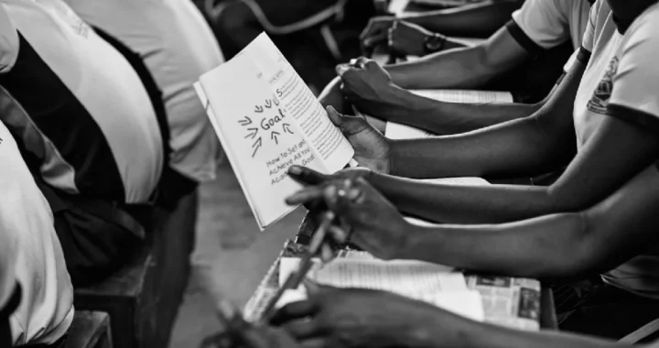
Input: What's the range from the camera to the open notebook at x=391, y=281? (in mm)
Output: 1411 mm
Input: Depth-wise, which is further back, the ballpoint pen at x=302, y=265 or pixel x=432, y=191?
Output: pixel x=432, y=191
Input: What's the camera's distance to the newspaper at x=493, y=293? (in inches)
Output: 55.2 in
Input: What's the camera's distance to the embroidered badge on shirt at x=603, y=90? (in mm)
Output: 1524 mm
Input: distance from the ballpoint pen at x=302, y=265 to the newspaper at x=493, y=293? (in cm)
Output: 23.5 cm
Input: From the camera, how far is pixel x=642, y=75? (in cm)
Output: 142.5 cm
